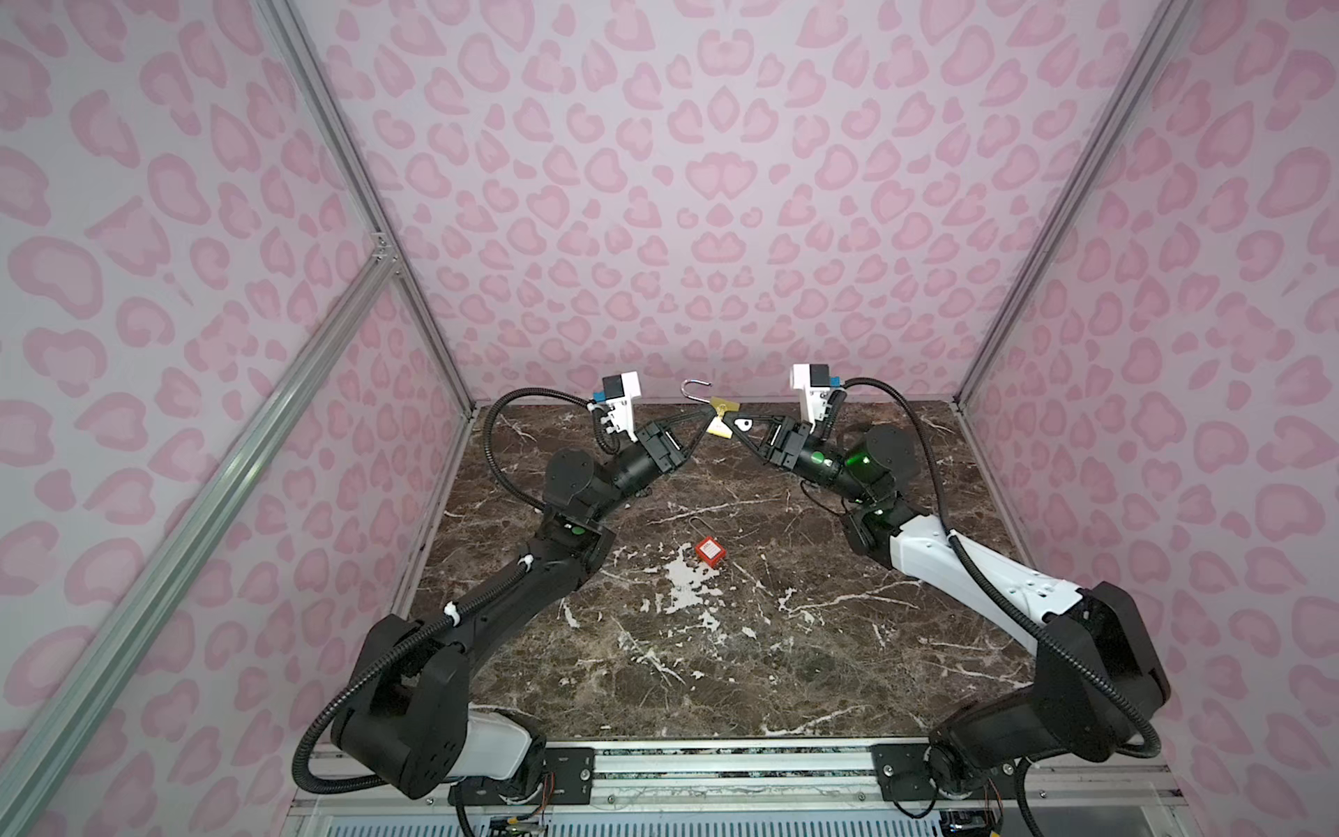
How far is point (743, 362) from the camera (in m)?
1.176
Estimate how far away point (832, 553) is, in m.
0.978
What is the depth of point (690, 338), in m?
1.138
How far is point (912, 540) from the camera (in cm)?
57.9
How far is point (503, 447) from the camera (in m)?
1.148
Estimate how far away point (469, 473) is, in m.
1.107
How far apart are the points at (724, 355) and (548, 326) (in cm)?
38.7
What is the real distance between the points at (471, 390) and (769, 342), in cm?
71.0
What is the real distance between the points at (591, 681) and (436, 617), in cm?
43.6
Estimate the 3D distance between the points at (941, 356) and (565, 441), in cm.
86.8
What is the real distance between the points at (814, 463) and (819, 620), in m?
0.382
